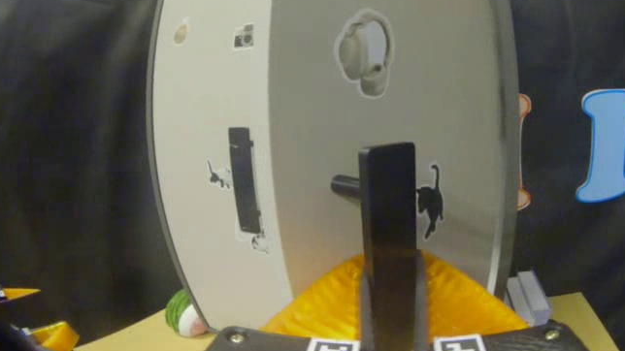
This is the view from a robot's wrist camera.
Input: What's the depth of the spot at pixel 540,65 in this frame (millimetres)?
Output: 469
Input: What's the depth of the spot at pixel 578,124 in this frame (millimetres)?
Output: 462
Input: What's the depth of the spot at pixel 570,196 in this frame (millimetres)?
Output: 519
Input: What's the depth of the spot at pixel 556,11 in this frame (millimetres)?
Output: 408
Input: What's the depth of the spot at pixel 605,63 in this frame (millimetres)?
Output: 385
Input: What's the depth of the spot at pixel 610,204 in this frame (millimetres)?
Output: 466
